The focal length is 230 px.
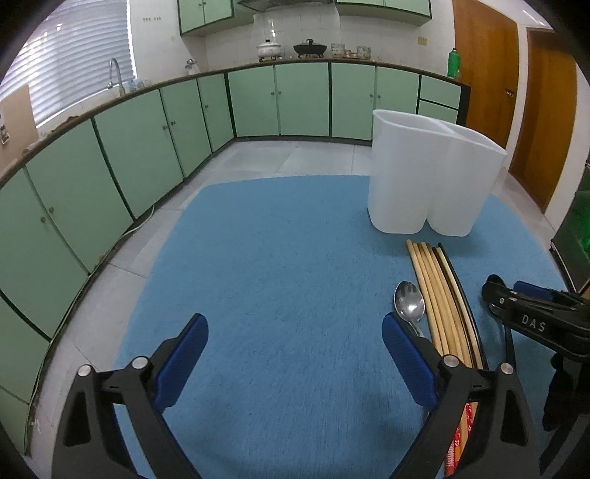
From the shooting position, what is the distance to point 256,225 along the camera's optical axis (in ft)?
0.842

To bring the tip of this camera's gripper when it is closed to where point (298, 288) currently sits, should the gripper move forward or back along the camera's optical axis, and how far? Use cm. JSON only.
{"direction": "forward", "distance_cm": 6.4}

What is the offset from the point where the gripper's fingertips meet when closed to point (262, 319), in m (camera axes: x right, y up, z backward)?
(-0.026, -0.021, -0.045)

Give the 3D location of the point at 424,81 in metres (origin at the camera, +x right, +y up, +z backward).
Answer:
(0.970, 1.253, -1.119)

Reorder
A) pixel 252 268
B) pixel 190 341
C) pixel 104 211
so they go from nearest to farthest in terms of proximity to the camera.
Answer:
pixel 190 341 → pixel 252 268 → pixel 104 211

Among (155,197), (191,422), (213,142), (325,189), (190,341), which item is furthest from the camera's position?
(213,142)

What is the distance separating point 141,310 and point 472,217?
0.376 metres

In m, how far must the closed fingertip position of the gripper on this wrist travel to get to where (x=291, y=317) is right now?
0.049

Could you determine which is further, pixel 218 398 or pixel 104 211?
pixel 104 211

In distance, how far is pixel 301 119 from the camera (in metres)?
1.667

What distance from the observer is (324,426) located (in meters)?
0.115

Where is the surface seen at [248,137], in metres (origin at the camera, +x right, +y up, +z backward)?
(-0.435, 1.061, -1.913)

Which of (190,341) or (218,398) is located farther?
(218,398)

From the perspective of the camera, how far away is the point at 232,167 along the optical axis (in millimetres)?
1511

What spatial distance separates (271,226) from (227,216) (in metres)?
0.062

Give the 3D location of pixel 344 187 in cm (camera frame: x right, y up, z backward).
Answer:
(7.1, 8.8, -30.6)

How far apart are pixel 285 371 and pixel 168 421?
0.102m

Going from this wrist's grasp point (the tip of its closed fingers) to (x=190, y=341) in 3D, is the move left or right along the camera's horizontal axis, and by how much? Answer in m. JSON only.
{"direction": "left", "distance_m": 0.047}

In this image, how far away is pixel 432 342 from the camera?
0.486 feet

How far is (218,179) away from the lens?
138.8 centimetres

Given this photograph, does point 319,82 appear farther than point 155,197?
Yes

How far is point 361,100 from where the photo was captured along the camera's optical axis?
1411 millimetres

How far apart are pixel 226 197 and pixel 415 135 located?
251 millimetres

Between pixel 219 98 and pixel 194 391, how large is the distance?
2.018 meters

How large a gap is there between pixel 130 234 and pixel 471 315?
144.1 centimetres

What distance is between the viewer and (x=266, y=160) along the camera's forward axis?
1541 millimetres

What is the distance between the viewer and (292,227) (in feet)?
0.824
